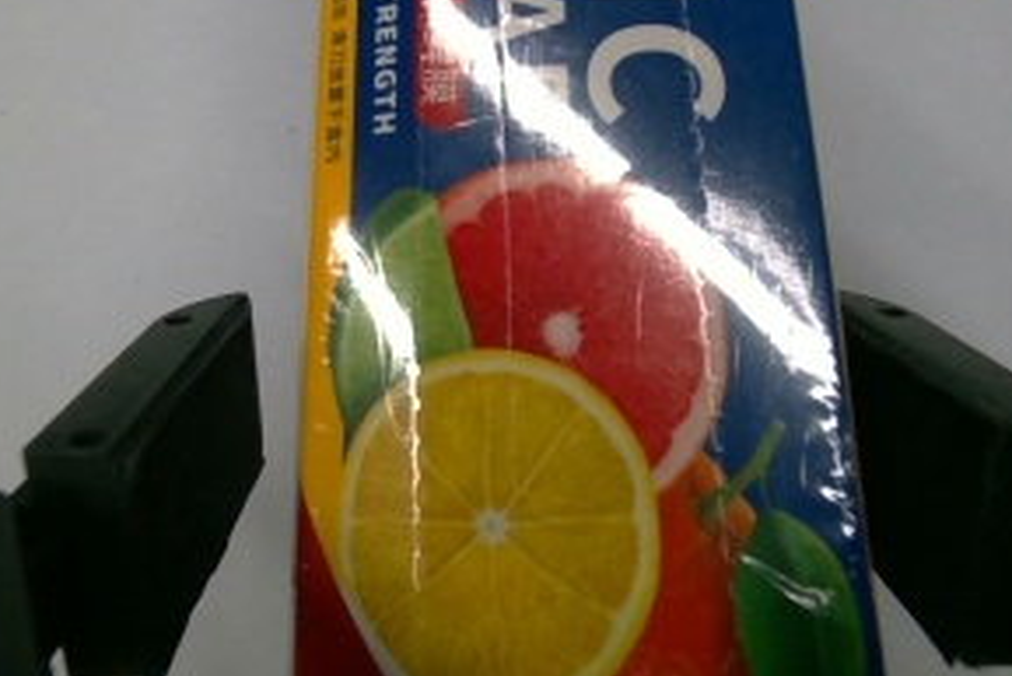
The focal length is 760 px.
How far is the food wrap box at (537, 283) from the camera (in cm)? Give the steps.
True size ≈ 5.1 cm
Endpoints: (309, 283), (831, 283)
Size in the image = 831 - 309 = 522 px
Distance = focal length · true size / size in the image = 760 · 5.1 / 522 = 7.4 cm
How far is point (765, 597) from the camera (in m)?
0.07
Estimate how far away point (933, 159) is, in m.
0.13
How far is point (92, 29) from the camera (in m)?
0.15
